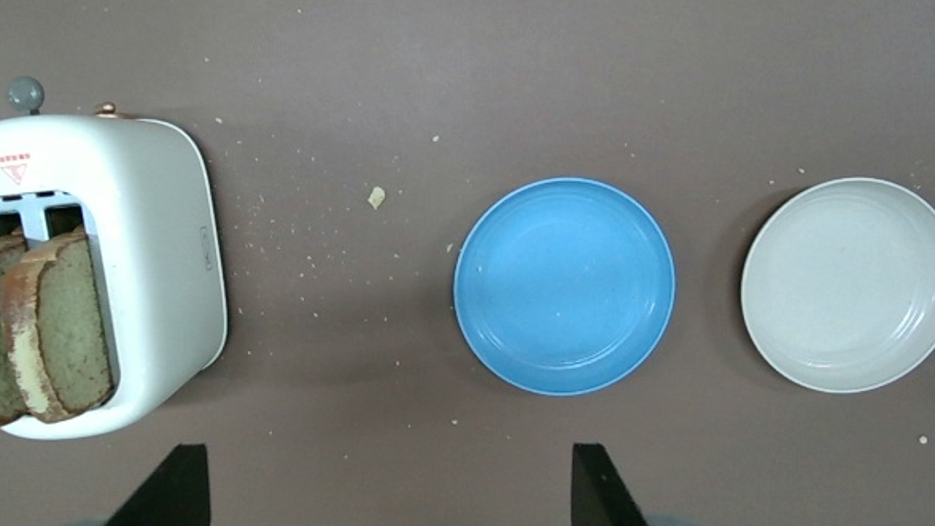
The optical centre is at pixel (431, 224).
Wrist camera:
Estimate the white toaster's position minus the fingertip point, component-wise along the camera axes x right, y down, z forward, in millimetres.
-203, -97, 237
